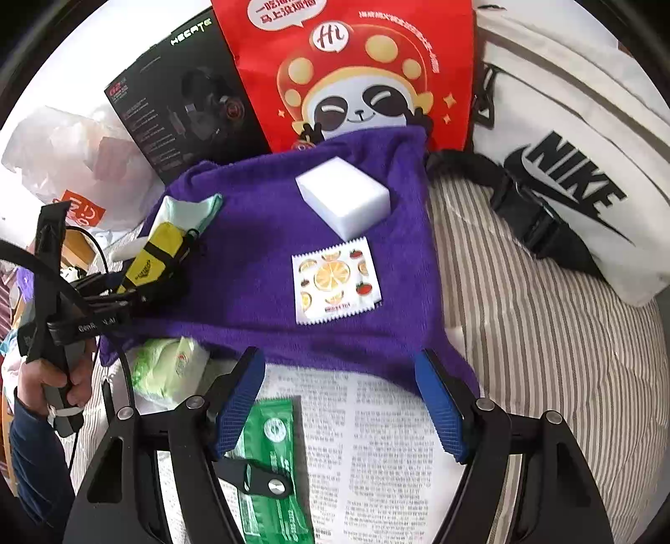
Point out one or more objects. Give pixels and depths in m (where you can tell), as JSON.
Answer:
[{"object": "white sponge block", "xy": [343, 200], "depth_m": 0.198}, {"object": "fruit-print packet", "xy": [335, 281], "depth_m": 0.193}, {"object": "white Nike bag", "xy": [577, 167]}, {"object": "red panda bag", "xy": [355, 71], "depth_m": 0.175}, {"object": "green tissue pack", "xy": [166, 368], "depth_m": 0.147}, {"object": "newspaper", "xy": [376, 439], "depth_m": 0.140}]

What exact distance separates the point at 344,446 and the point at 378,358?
0.216ft

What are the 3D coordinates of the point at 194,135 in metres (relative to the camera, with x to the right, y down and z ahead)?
(-0.189, -0.192, 0.252)

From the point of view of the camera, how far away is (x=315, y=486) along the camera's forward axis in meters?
0.129

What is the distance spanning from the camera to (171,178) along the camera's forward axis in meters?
0.314

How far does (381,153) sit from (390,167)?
1.6 cm

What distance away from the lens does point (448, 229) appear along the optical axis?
0.210 meters

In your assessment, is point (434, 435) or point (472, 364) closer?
point (434, 435)

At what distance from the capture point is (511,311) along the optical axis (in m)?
0.163

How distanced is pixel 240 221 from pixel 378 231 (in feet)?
0.490

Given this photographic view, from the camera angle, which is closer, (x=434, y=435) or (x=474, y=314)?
(x=434, y=435)

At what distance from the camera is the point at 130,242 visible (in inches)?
9.23

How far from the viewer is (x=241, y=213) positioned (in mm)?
265

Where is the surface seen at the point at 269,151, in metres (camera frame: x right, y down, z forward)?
(-0.088, -0.164, 0.280)

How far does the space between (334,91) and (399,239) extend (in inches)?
6.24

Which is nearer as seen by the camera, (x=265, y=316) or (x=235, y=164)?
(x=265, y=316)

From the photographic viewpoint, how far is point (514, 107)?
0.475ft

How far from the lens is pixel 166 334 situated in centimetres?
17.3
